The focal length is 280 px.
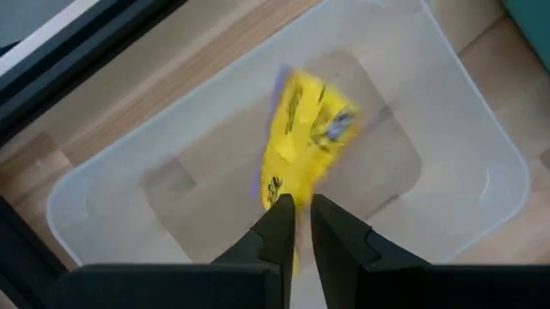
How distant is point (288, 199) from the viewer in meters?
0.10

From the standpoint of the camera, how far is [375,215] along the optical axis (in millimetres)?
190

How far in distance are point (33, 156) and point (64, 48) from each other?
73mm

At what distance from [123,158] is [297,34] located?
140 millimetres

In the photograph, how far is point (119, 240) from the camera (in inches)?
7.16

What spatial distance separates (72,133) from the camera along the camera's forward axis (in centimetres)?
17.8

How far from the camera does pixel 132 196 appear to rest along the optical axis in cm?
18.1

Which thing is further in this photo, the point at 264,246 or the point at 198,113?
the point at 198,113

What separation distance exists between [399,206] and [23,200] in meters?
0.25

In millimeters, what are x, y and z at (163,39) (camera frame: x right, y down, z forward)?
(-73, -76, 178)

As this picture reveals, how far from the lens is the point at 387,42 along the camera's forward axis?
0.607ft

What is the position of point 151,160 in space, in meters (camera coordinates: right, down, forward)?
(-0.082, 0.002, 0.181)

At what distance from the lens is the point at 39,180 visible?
0.18 metres

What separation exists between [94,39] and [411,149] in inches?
8.25

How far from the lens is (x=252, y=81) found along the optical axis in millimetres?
181

